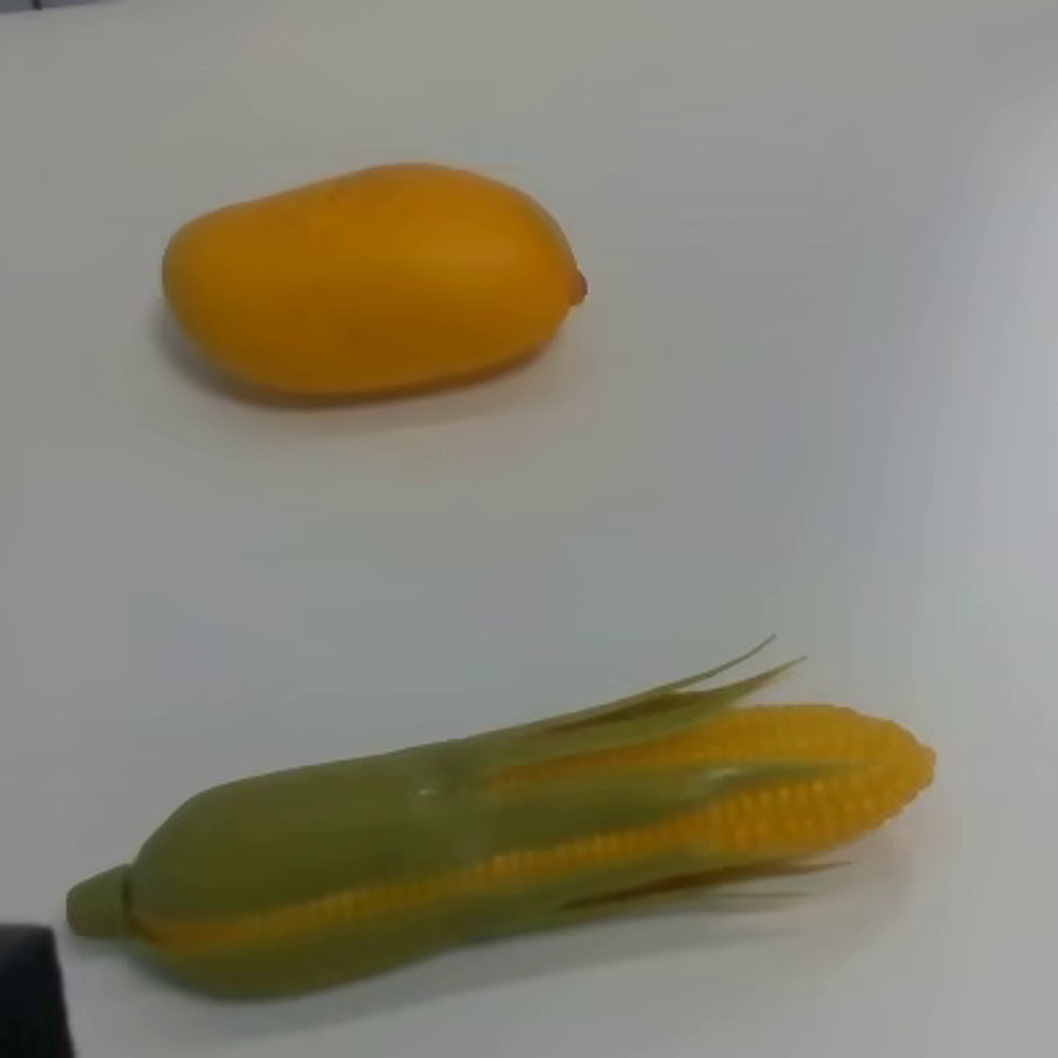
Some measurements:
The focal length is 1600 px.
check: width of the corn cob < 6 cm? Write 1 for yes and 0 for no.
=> 1
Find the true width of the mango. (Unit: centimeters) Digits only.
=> 6.3
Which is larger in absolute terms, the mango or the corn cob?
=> corn cob
